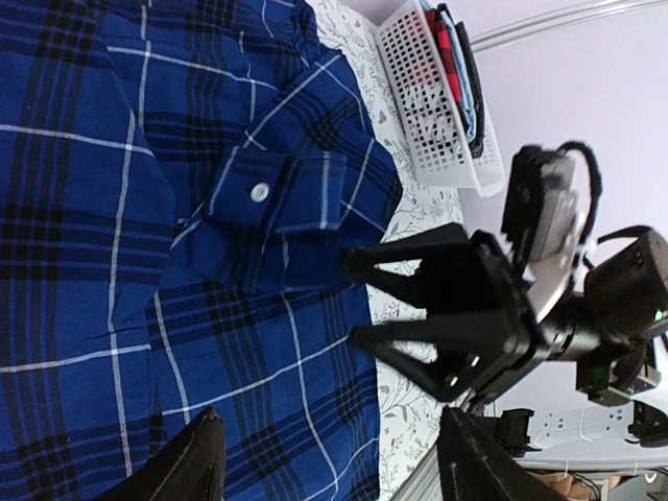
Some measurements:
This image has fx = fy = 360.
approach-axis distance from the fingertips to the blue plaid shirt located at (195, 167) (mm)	180
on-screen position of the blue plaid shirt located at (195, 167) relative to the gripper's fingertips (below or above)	above
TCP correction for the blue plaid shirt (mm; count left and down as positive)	[99, -34]
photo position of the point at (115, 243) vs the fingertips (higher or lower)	higher
